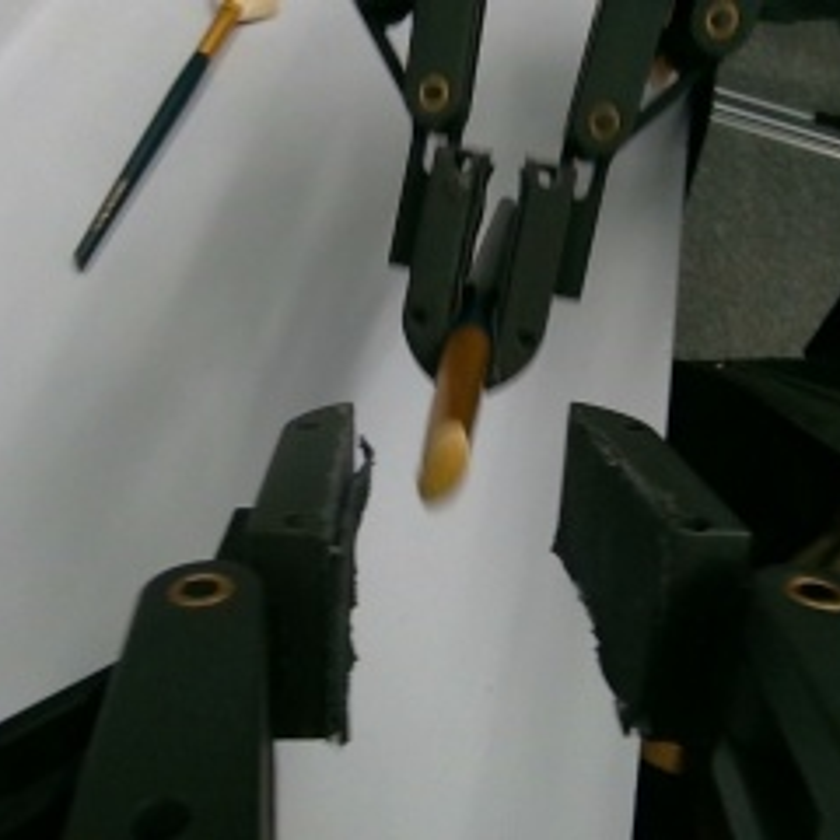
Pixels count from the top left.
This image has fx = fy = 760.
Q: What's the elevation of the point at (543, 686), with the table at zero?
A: roughly 0.0 cm
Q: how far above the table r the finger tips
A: roughly 12.1 cm
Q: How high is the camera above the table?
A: roughly 22.4 cm
